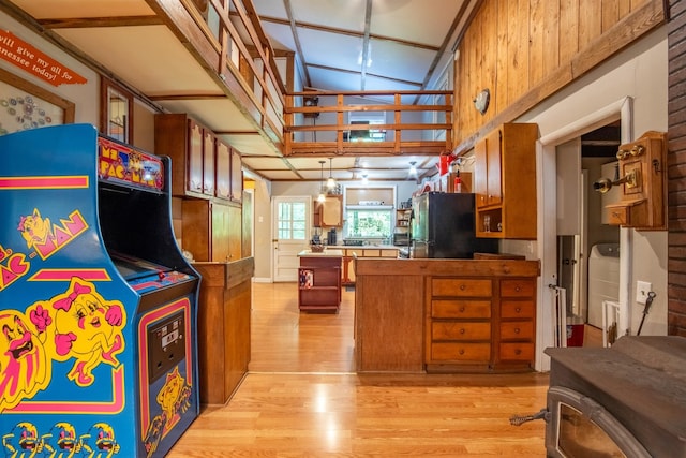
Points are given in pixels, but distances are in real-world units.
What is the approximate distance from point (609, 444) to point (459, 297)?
1.77 metres

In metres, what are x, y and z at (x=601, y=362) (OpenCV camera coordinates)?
(0.91, 0.47, 1.11)

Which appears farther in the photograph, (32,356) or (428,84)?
(428,84)

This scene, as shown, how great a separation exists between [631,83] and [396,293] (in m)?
2.05

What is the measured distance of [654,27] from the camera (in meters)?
1.56

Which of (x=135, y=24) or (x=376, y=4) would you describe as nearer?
(x=135, y=24)

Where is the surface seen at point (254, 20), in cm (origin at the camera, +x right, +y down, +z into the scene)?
(-100, -236, 359)

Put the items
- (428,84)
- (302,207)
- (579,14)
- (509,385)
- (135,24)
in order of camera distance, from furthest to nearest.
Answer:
(302,207) → (428,84) → (509,385) → (579,14) → (135,24)

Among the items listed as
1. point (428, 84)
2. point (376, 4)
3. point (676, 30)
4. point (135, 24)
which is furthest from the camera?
point (428, 84)

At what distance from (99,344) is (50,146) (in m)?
0.95

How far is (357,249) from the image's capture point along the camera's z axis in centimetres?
690

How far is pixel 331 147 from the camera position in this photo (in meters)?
4.92

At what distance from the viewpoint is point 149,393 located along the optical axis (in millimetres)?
1613

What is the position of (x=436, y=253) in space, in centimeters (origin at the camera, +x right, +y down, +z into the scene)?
(98, 26, 333)

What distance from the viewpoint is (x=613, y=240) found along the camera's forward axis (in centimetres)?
434

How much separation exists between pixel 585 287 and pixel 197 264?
4.83m

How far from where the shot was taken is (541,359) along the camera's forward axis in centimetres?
279

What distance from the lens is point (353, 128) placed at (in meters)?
4.80

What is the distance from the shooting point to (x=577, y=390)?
1.11 m

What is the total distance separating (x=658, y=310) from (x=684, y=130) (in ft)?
2.78

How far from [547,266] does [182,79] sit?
10.8 feet

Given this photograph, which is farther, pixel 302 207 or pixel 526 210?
pixel 302 207

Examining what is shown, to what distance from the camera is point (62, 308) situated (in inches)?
57.8
